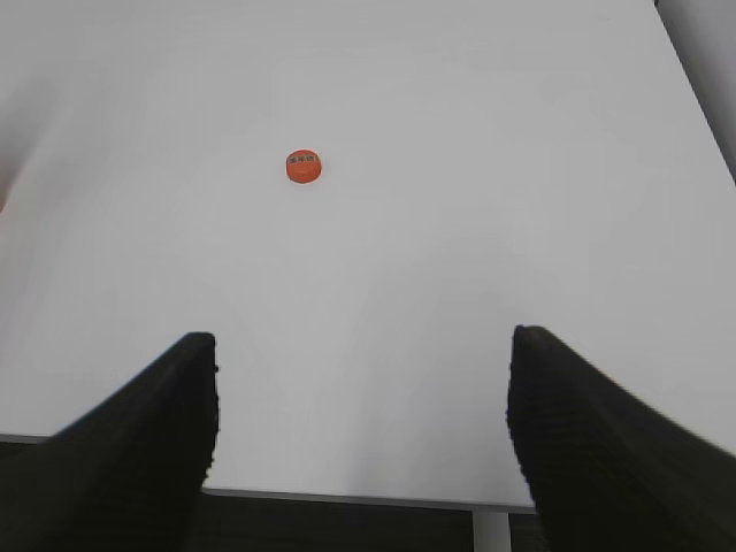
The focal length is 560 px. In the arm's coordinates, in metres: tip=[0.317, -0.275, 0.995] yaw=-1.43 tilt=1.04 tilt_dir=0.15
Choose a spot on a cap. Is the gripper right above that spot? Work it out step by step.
Cap: pixel (301, 166)
Where the gripper would land: (372, 550)
Error right in the picture: about -0.052 m
Error up in the picture: about 0.289 m
Picture right, in the arm's axes = (cos(yaw), sin(yaw)) = (cos(-1.43), sin(-1.43)) = (0.140, -0.990)
Picture up, in the arm's axes = (-sin(yaw), cos(yaw)) = (0.990, 0.140)
Move = error right * picture right + error up * picture up = -0.052 * (0.140, -0.990) + 0.289 * (0.990, 0.140) = (0.279, 0.092) m
Target = tip + move = (0.317, -0.275) + (0.279, 0.092) = (0.596, -0.183) m
Length of the move = sqrt(0.279^2 + 0.092^2) = 0.294 m
Lined up (within 0.02 m)? 0.294 >= 0.02, so no
